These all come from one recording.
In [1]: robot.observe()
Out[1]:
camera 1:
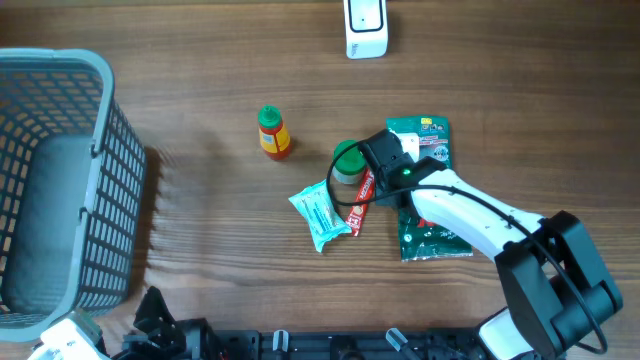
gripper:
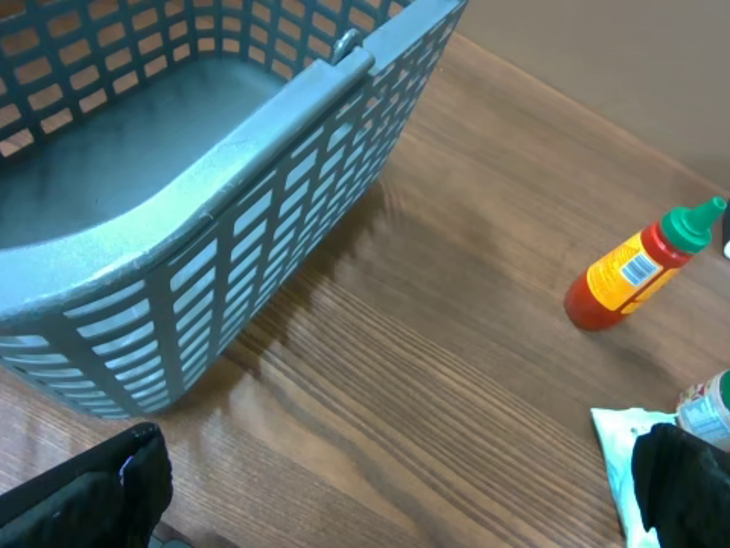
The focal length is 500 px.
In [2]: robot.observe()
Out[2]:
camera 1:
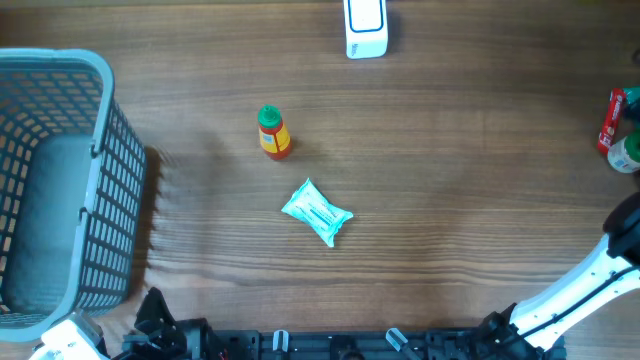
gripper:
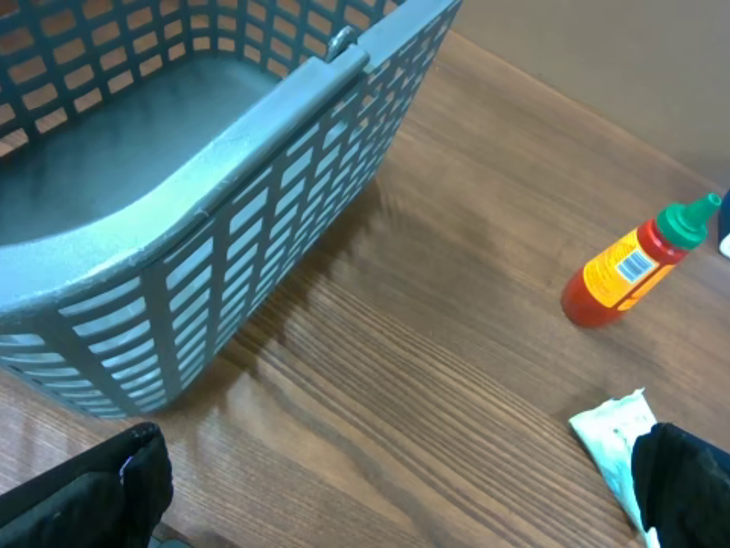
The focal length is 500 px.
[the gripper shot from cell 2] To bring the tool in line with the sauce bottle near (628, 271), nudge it right.
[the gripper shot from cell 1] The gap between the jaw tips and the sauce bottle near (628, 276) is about 406 mm.
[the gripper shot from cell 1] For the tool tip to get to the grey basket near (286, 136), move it 38 mm left, 43 mm up and 88 mm forward.
